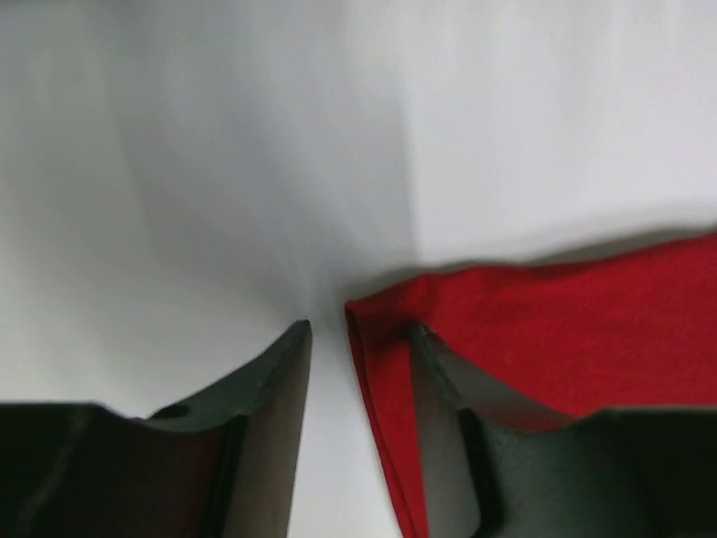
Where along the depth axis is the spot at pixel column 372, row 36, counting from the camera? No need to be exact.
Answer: Approx. 13 cm
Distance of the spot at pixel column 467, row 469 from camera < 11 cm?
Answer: Yes
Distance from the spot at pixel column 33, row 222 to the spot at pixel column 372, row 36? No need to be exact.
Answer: Approx. 12 cm
